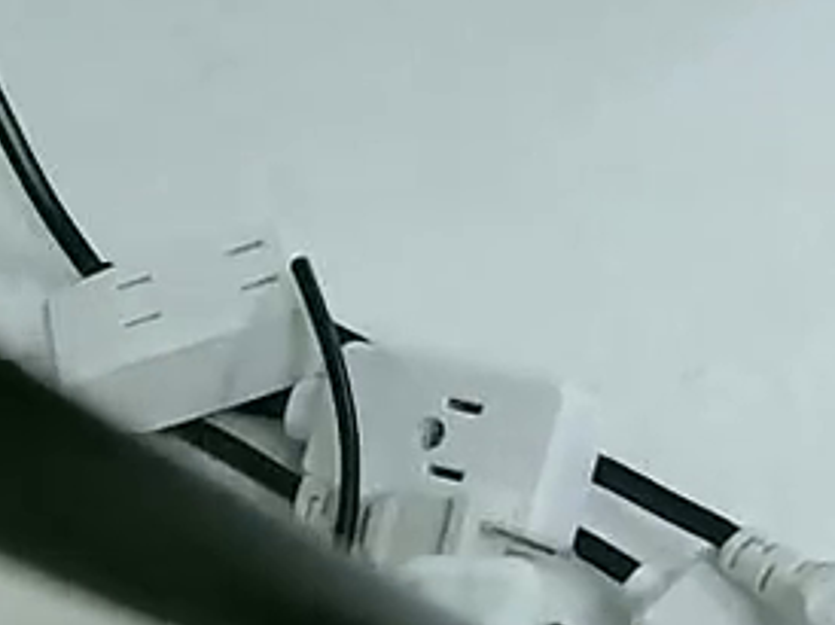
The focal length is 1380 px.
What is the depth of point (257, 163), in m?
0.321
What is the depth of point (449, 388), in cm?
25.0
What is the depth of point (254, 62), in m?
0.342
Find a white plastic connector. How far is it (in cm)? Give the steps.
Pixel: (175, 342)
Opposite edges: (159, 270), (203, 416)
Size in pixels = √((203 - 159)² + (416 - 270)²) = 152 px
True size ≈ 2.8 cm
Distance from the camera = focal length · true size / size in pixels = 1380 · 2.8 / 152 = 25.4 cm
